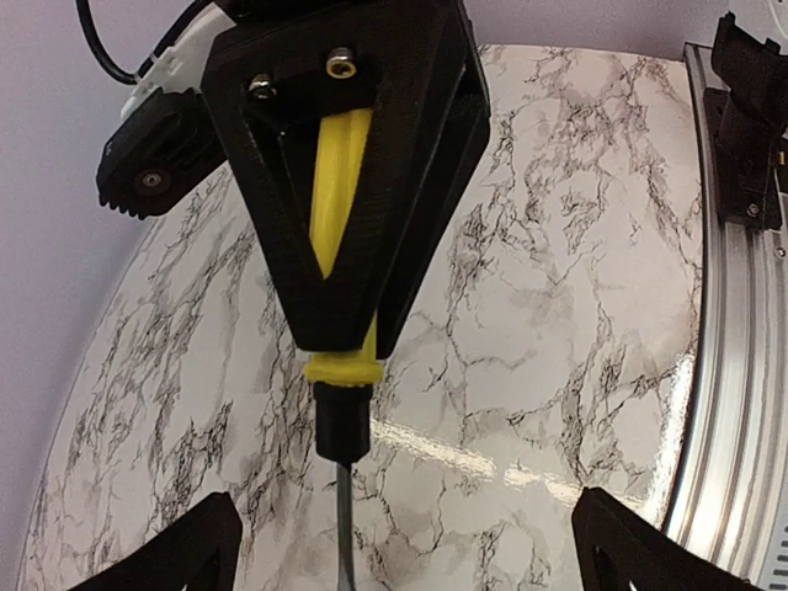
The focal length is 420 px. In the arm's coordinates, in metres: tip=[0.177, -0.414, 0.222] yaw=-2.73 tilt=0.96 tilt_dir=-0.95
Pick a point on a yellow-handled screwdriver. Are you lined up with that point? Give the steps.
Yellow-handled screwdriver: at (341, 185)
Going straight down, the gripper lands at: (491, 514)
Gap right in the picture ≈ 0.000 m
Gap up in the picture ≈ 0.069 m
Picture right, in the arm's axes = (cos(yaw), sin(yaw)) = (cos(-2.73), sin(-2.73)) = (-0.916, -0.400)
Picture up, in the arm's axes = (-sin(yaw), cos(yaw)) = (0.400, -0.916)
Move = gap right × picture right + gap up × picture up = 0.000 × (-0.916, -0.400) + 0.069 × (0.400, -0.916) = (0.028, -0.063) m
Target = tip + move = (0.177, -0.414) + (0.028, -0.063) = (0.205, -0.477) m
Length of the move = √(0.028² + (-0.063)²) = 0.069 m
Lined up (within 0.02 m)? 0.069 ≥ 0.02, so no
